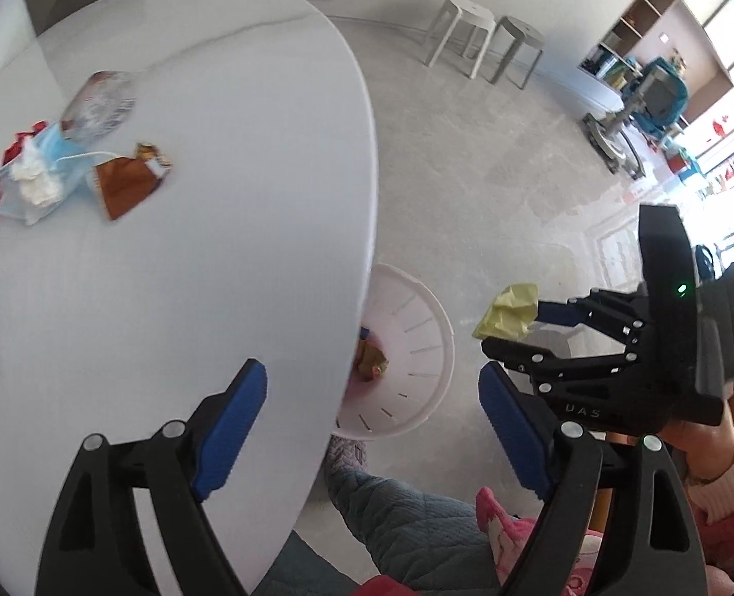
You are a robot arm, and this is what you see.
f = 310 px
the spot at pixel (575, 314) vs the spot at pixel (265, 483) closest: The spot at pixel (265, 483).
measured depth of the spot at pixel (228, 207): 7.9 inches.
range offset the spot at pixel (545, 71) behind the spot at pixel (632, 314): 58.2 inches.
